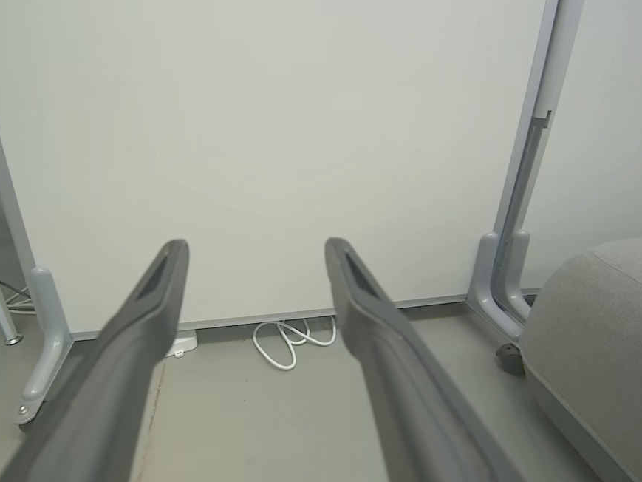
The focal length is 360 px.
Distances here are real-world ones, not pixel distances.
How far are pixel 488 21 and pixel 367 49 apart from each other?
225 millimetres

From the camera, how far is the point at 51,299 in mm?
669

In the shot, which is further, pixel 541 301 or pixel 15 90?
pixel 541 301

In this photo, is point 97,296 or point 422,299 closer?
point 97,296

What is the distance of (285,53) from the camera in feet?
1.935

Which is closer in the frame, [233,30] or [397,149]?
[233,30]

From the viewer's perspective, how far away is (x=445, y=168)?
2.519ft

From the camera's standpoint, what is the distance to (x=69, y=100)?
1.741 ft

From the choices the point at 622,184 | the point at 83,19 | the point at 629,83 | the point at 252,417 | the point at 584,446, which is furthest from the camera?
the point at 622,184

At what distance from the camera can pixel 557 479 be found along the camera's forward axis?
24.58 inches

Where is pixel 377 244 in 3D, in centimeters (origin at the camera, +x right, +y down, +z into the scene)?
(12.2, 0.6, 81.0)

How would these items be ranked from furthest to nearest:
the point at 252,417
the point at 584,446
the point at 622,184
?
the point at 622,184
the point at 252,417
the point at 584,446

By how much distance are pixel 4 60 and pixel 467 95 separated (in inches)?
31.55

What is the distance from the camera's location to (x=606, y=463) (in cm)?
54.6

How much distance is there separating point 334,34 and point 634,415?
679mm

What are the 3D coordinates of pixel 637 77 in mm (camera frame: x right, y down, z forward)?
(641, -333, 781)

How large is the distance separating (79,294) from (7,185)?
0.827 ft

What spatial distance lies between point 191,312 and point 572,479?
2.380 ft

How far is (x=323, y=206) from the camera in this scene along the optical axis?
2.417 feet

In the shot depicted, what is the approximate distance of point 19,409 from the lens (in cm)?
56.3

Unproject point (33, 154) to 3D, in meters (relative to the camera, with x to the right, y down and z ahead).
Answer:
(-0.493, -0.149, 0.551)

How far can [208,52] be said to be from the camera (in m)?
0.558

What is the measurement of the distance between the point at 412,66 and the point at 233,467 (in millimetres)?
751
